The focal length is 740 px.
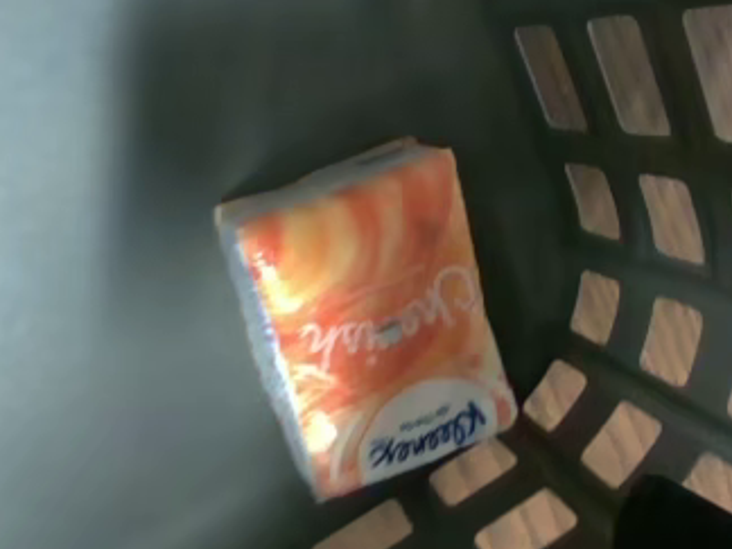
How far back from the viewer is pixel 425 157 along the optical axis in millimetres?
162

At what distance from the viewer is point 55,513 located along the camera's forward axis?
0.183 meters

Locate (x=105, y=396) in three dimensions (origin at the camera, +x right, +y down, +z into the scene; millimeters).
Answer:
(-66, 31, 178)

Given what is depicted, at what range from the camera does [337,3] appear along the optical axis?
0.554 feet

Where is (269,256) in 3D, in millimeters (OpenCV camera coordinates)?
(-21, -4, 154)

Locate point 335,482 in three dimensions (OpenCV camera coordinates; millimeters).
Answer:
(-8, 48, 171)

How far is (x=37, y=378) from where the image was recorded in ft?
0.561

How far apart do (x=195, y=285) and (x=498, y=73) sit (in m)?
0.089

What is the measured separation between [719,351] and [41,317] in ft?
0.492

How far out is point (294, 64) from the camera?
0.170m

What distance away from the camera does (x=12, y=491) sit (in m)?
0.177

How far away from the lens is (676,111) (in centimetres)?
14.5

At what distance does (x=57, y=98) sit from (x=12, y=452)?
89 mm

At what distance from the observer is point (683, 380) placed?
17.0cm

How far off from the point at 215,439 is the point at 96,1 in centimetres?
11.2

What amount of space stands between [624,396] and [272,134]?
0.103m

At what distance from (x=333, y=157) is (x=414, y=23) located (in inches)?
1.43

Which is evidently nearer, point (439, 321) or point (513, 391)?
point (439, 321)

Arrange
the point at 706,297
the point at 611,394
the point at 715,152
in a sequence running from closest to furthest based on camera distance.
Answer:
the point at 715,152 < the point at 706,297 < the point at 611,394

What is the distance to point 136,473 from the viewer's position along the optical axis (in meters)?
0.187

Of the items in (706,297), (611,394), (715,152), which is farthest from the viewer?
(611,394)

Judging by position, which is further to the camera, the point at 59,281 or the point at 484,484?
the point at 484,484
